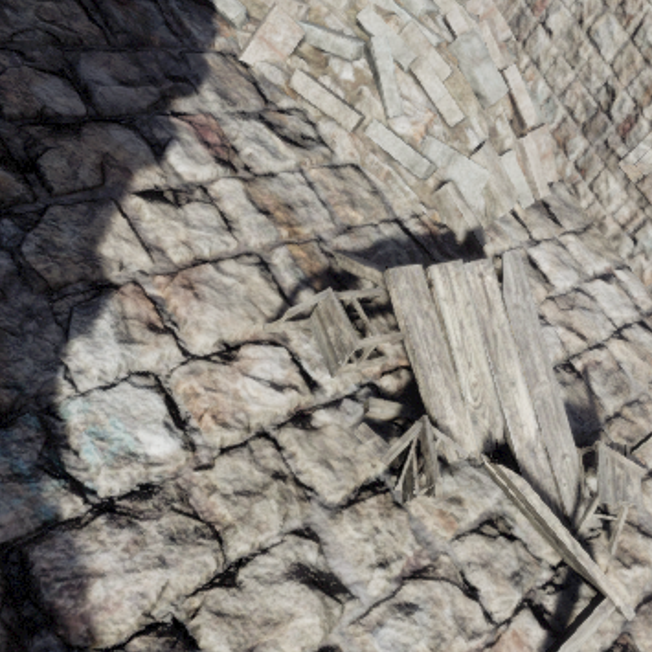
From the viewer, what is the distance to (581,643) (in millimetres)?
4565

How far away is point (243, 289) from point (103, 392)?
1577mm

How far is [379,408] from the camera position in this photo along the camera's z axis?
533 cm

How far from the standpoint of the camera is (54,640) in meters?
3.72

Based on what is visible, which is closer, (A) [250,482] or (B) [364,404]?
(A) [250,482]

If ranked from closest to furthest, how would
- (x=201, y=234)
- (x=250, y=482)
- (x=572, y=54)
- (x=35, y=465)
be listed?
(x=35, y=465), (x=250, y=482), (x=201, y=234), (x=572, y=54)

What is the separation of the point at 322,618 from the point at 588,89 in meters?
8.01

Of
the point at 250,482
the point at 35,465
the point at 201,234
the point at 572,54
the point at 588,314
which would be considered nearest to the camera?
the point at 35,465

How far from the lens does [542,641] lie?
15.4 feet

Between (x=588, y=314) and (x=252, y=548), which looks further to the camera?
(x=588, y=314)

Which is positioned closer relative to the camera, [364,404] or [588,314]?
[364,404]

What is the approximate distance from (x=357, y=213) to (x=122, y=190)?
2.40m

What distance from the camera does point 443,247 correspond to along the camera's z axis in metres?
7.15

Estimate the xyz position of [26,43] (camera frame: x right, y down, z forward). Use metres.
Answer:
(-2.67, -2.54, 6.25)

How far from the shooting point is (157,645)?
3.85 metres

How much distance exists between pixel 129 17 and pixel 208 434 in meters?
4.76

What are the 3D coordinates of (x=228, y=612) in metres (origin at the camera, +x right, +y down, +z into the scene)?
(-0.67, 2.02, 4.09)

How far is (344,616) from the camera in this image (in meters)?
4.31

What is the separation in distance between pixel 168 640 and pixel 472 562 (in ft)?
8.36

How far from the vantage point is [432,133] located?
296 inches

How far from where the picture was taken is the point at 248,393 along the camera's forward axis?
5117 mm

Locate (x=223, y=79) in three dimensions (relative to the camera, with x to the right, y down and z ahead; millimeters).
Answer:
(-1058, -2664, 7098)

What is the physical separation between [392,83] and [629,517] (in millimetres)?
5726
